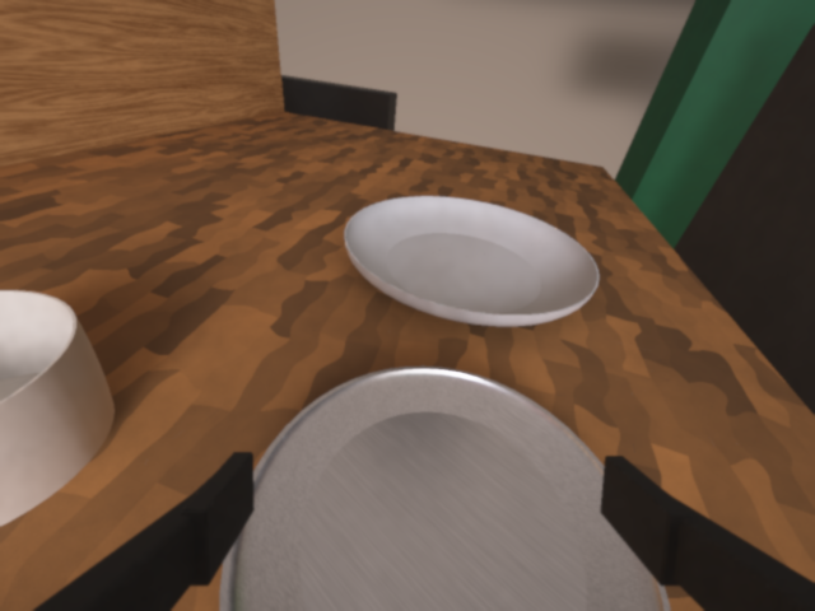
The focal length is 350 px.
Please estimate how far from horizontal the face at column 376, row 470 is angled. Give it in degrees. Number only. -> 0
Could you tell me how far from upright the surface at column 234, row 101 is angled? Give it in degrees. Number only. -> 0
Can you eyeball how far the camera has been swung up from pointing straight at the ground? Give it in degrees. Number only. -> 54
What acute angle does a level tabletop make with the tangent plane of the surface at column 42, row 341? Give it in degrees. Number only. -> 86
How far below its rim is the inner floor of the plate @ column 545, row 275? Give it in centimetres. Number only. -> 3
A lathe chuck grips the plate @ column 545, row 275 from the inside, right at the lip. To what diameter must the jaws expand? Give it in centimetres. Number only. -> 25
